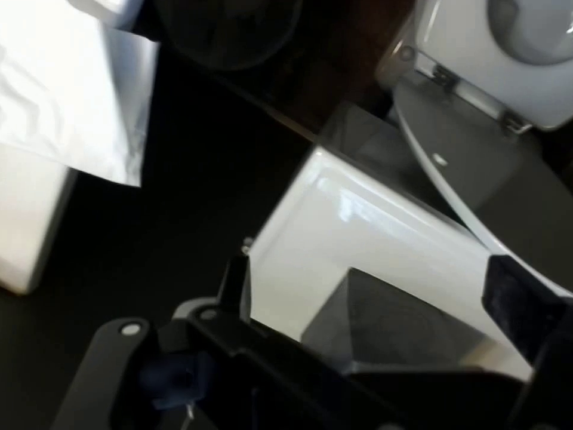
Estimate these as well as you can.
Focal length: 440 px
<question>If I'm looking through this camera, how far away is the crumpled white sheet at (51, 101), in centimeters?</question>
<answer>about 28.8 cm</answer>
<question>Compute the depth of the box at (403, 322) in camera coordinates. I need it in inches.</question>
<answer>about 15.9 in</answer>
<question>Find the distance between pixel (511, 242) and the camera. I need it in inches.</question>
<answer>about 15.8 in</answer>
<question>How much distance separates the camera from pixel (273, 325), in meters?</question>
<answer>about 0.481 m</answer>
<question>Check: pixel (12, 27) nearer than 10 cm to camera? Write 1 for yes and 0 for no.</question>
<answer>0</answer>
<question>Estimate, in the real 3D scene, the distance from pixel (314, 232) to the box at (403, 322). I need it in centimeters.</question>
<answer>about 11.8 cm</answer>
